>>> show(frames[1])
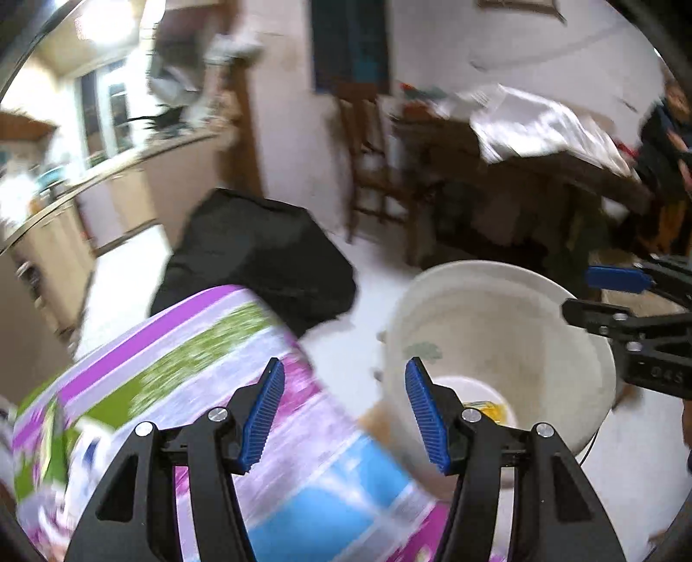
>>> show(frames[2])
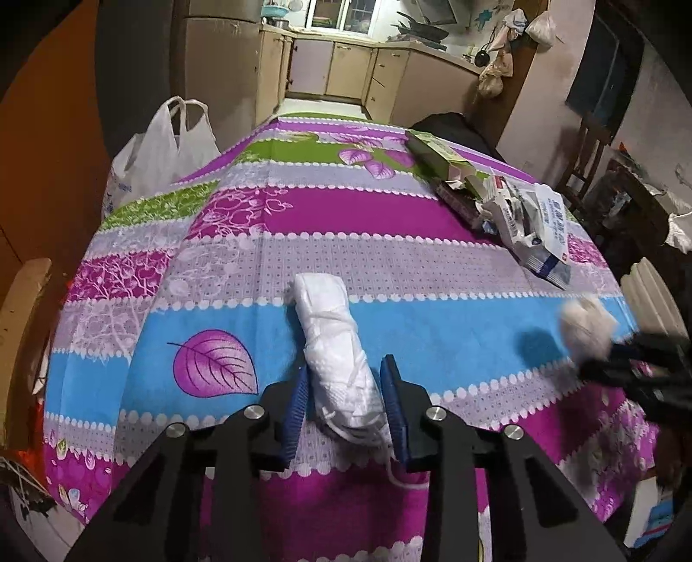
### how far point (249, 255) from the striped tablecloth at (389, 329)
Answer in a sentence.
The actual distance between point (249, 255) and the striped tablecloth at (389, 329) is close to 4.1 inches.

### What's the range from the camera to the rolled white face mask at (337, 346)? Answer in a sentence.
The camera is separated from the rolled white face mask at (337, 346) by 4.7 inches.

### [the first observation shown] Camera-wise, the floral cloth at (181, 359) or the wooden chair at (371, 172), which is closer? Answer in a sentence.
Of the floral cloth at (181, 359) and the wooden chair at (371, 172), the camera is closer to the floral cloth.

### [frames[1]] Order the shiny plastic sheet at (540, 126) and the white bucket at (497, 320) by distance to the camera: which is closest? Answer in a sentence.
Weighing the shiny plastic sheet at (540, 126) against the white bucket at (497, 320) for camera distance, the nearer is the white bucket.

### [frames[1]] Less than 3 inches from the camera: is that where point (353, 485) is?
no

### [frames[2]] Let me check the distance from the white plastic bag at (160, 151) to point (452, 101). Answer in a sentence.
Going straight from the white plastic bag at (160, 151) to point (452, 101) covers 63.2 inches.

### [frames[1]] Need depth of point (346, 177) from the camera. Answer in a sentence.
The estimated depth of point (346, 177) from the camera is 62.9 inches.

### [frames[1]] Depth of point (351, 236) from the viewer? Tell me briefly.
The camera sees point (351, 236) at a depth of 60.8 inches.

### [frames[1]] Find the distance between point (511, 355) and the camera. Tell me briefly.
The distance between the lens and point (511, 355) is 13.1 inches.

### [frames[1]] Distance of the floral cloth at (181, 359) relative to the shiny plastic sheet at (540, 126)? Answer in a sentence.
The segment joining the shiny plastic sheet at (540, 126) and the floral cloth at (181, 359) has a length of 34.2 inches.

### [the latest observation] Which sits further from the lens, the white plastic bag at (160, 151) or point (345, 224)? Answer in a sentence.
Out of point (345, 224) and the white plastic bag at (160, 151), the one further from the camera is the white plastic bag at (160, 151).

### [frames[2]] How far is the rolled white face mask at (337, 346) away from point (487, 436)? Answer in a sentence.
Going straight from the rolled white face mask at (337, 346) to point (487, 436) covers 2.9 inches.

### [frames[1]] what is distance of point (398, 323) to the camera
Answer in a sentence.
From where the picture was taken, point (398, 323) is about 9.5 inches away.

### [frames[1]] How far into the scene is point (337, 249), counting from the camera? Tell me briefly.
Point (337, 249) appears at a camera distance of 49.8 inches.

